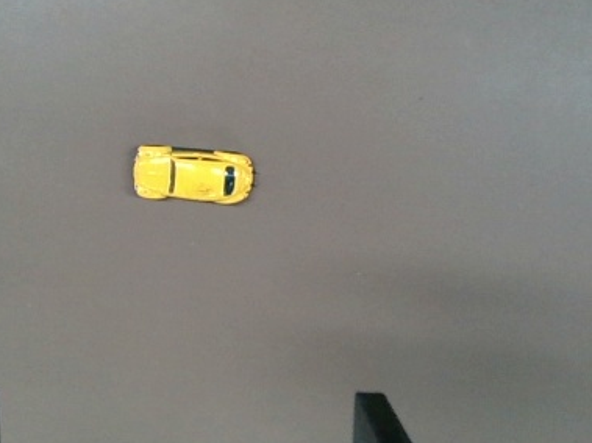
(1) I'm checking: the point at (281, 368) further than 860 millimeters from the camera?
Solution: No.
(2) How distant is the point at (319, 74) from the point at (584, 184), in mm? No need to be exact. Just the number.
Solution: 260
(3) Work out how far the point at (345, 113) is from the camera's viewpoint. In mm, please. No need to be exact. Just the number.
Solution: 545
(4) Range to the point at (460, 217), in mm? No need to be exact. Just the number.
Solution: 574
(5) Camera-to-point at (319, 74) range, in mm? No need to be exact. Just the number.
Solution: 536
